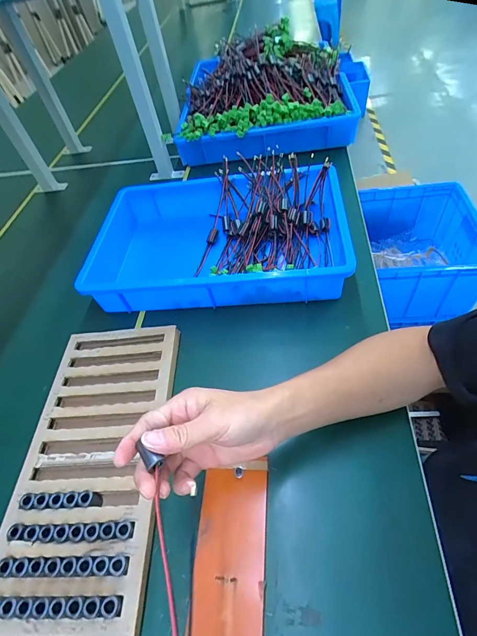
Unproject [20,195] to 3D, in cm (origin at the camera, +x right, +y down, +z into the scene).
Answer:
(-57.7, -32.3, 90.9)

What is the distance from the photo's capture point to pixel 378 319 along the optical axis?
513 mm

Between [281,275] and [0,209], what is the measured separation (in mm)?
828

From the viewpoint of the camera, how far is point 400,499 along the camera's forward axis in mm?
369

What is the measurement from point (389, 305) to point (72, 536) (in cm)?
94.0

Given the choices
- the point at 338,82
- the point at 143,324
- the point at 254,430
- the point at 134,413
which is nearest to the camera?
the point at 254,430

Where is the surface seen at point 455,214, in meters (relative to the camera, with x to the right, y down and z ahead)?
(0.659, -0.313, 1.043)

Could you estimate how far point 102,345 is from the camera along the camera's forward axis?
52.5cm

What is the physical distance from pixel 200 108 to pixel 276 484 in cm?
79.4

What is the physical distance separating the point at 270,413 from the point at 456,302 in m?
0.893

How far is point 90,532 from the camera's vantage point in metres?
0.363

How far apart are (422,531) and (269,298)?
34.2 cm

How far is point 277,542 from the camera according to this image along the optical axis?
361 mm

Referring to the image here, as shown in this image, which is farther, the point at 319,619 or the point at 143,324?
the point at 143,324

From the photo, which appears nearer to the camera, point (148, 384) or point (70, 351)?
point (148, 384)

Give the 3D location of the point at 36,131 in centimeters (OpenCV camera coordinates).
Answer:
(-52.0, -48.1, 88.6)

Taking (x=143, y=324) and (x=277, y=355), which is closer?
(x=277, y=355)

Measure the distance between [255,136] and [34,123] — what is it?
0.582m

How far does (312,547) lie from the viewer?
35.7cm

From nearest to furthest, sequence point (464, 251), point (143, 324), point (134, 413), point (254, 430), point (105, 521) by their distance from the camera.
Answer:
point (254, 430) → point (105, 521) → point (134, 413) → point (143, 324) → point (464, 251)

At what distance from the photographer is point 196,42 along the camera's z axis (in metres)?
1.498

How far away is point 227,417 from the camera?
1.010 ft

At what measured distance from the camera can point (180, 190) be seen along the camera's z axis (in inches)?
26.53
